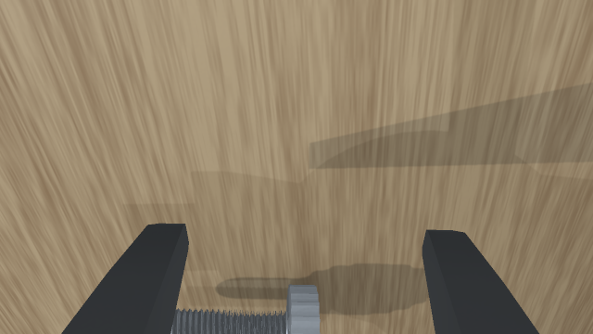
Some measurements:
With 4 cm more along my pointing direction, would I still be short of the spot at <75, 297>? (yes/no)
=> no
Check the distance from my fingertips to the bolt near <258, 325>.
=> approximately 4.7 cm
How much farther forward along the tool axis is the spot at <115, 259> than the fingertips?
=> approximately 1.9 cm
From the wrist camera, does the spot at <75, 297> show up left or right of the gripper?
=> left
